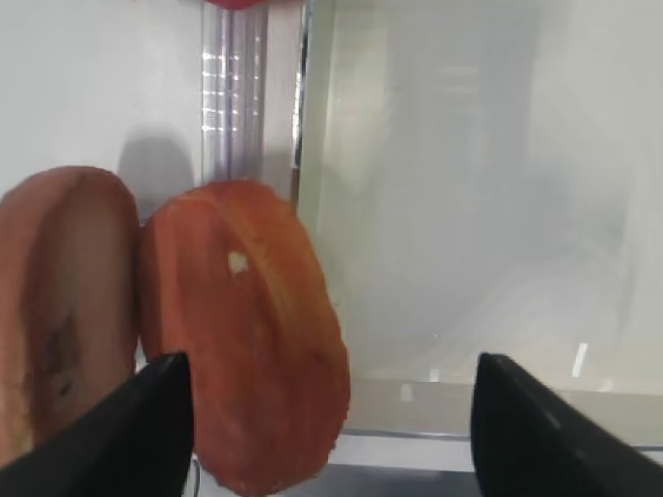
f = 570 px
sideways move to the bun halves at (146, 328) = 62 mm left
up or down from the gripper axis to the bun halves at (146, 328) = down
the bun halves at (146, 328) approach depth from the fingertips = 68 mm
